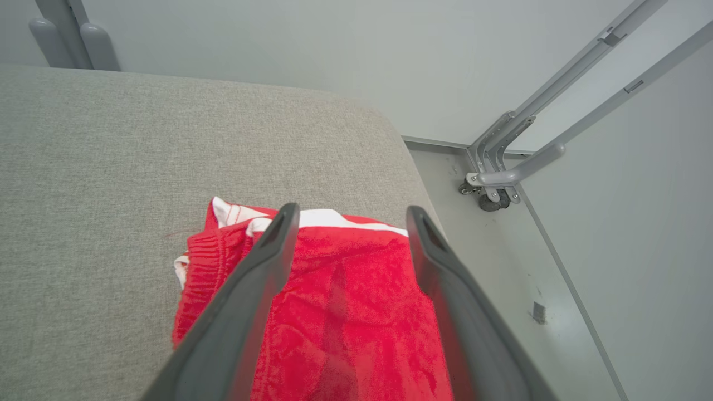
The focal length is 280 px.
> I need to know if pixel x=336, y=109 is closer than 150 millimeters to the camera. (Y/N)
N
> I need to know if pixel x=83, y=327 is closer than 100 millimeters to the camera. (Y/N)
N
> I need to know if the caster at x=490, y=194 is closer than 400 millimeters to the camera. (Y/N)
N
